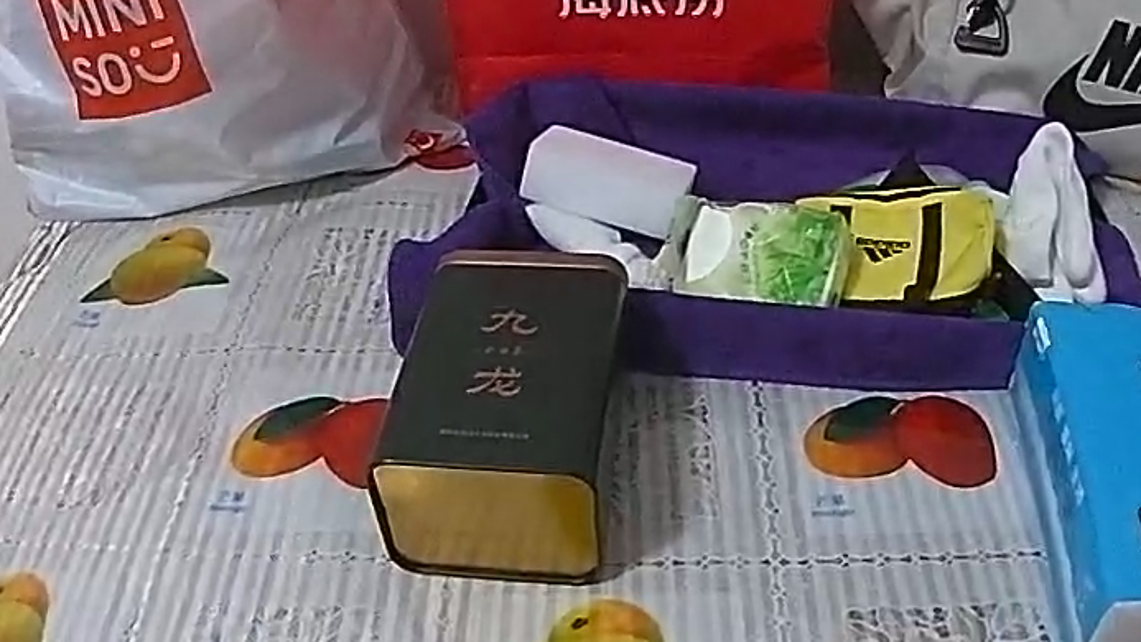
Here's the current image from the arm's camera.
Poking the grey Nike pouch at [1122, 43] so it drifts away from the yellow pouch at [908, 244]: left or right side, as the camera sees it?
[A] left [B] right
[A] left
If the image is cropped to the columns between its right edge and the grey Nike pouch at [1122, 43]'s center, is the green packet at [771, 257]'s center inside the crop?
[A] no [B] yes
[A] no
Which side edge of the frame is the yellow pouch at [908, 244] farthest from: left or right?
[A] left [B] right
[A] left
If this photo were flipped upside down, would the grey Nike pouch at [1122, 43] appear below the yellow pouch at [908, 244]?
[A] yes [B] no
[A] yes
